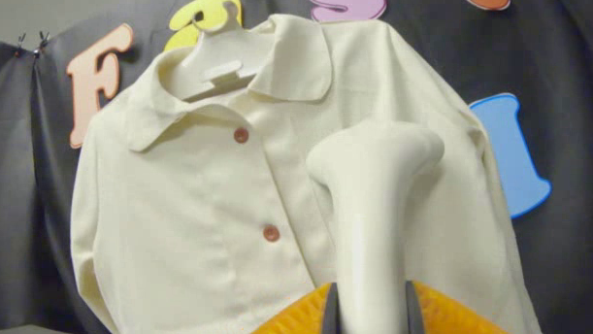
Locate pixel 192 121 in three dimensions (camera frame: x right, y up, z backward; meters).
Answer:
(-0.102, 0.047, -0.294)

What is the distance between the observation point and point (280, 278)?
9.98 inches

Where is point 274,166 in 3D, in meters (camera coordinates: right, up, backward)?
(-0.020, 0.000, -0.278)

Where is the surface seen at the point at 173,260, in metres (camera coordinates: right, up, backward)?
(-0.118, -0.097, -0.267)

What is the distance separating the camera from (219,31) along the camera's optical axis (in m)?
0.344

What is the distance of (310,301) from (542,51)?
858mm

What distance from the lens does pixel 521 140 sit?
545 millimetres

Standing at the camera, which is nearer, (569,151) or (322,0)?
(569,151)

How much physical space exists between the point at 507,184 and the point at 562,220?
183 millimetres

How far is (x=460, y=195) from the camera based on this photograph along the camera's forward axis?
0.250m

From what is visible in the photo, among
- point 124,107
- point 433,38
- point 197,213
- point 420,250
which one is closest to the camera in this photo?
point 420,250

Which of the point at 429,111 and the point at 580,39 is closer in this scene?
the point at 429,111

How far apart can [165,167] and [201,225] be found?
2.85 inches

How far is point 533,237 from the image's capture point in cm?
52.1

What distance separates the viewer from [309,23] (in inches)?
12.87

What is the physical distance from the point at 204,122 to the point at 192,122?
13 mm

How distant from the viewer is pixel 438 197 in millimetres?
256

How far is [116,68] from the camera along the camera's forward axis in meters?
0.698

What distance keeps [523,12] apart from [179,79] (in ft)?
2.924

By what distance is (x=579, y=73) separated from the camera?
1.707 feet

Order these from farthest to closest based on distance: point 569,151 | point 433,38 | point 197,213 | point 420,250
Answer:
point 433,38 → point 569,151 → point 197,213 → point 420,250

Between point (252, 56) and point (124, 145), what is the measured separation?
17.4 centimetres

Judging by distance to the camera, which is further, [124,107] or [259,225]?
[124,107]
